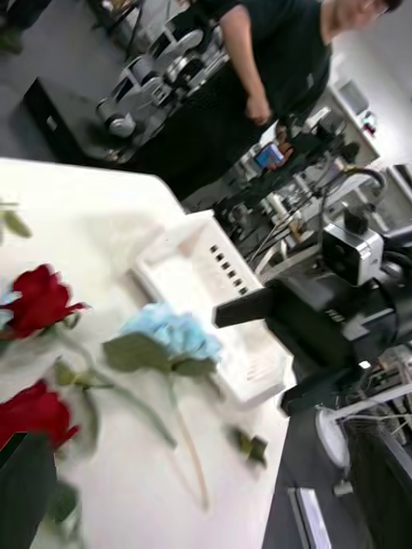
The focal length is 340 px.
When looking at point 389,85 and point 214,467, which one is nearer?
point 214,467

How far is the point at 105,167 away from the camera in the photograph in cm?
206.1

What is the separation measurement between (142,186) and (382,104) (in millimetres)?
4139

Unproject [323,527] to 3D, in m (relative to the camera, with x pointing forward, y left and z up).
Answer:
(1.863, -0.666, -1.422)

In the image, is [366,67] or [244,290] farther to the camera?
[366,67]

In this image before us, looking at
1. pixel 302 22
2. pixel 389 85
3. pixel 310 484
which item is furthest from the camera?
pixel 389 85

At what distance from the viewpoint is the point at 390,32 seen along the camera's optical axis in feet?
11.95

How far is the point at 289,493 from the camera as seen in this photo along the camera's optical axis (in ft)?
6.47

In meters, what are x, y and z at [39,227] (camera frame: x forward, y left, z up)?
(0.508, 0.250, 0.071)

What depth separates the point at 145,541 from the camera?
1.218 ft

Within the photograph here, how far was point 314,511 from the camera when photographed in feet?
6.20

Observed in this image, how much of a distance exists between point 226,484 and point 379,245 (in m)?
0.45

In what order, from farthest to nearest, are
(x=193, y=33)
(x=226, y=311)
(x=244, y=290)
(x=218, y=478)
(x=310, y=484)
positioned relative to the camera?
(x=310, y=484), (x=193, y=33), (x=244, y=290), (x=218, y=478), (x=226, y=311)

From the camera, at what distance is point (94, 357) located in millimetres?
458

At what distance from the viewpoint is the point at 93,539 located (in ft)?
1.09

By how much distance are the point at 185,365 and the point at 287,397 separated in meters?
0.33

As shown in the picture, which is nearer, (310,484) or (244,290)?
(244,290)

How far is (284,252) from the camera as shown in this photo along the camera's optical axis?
2.15 metres

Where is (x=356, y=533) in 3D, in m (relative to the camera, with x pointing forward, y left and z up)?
(2.309, -1.057, -1.803)

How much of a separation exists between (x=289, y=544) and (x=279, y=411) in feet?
4.85

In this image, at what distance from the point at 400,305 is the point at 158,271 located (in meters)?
0.50

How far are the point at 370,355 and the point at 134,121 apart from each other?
2439 mm

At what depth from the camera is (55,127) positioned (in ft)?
6.49
